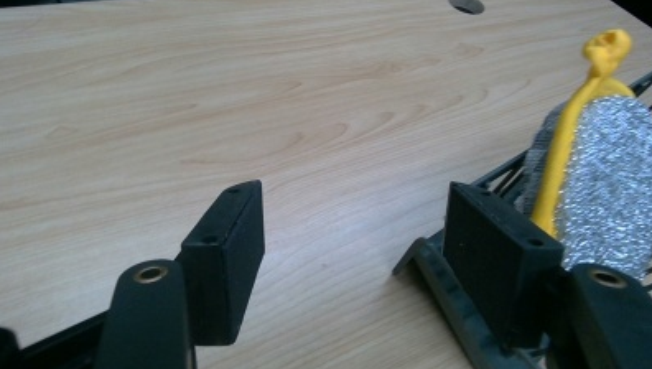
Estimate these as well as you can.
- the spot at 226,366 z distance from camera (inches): 7.9
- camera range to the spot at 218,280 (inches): 2.8
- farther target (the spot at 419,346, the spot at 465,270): spot at 419,346
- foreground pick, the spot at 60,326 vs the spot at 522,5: spot at 60,326
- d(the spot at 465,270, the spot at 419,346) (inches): 6.1
